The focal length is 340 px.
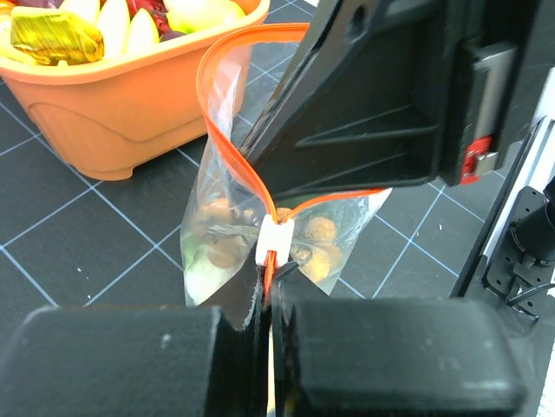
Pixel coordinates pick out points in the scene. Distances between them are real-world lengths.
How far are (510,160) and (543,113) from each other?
6.23 inches

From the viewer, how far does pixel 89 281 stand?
1.099 feet

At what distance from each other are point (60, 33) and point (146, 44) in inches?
5.43

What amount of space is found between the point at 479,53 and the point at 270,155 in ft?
0.228

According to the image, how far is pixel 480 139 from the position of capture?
4.28 inches

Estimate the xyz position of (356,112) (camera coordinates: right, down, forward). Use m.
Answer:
(0.027, -0.033, 0.116)

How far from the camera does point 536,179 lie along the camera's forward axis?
1.696 feet

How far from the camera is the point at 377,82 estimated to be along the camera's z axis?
0.357 ft

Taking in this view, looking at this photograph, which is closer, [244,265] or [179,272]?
[244,265]

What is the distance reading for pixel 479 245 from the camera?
440mm

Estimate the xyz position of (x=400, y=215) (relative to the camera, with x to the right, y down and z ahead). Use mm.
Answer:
(159, 7, 443)

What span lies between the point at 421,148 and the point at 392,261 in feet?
1.005

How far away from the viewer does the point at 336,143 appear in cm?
12.4

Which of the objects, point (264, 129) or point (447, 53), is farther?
point (264, 129)

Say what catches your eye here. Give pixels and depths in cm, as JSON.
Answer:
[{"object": "white slider", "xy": [276, 241], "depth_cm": 10.8}]

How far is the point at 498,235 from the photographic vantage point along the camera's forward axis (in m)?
0.449

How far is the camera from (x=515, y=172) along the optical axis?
0.526 meters

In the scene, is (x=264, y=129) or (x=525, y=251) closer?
(x=264, y=129)
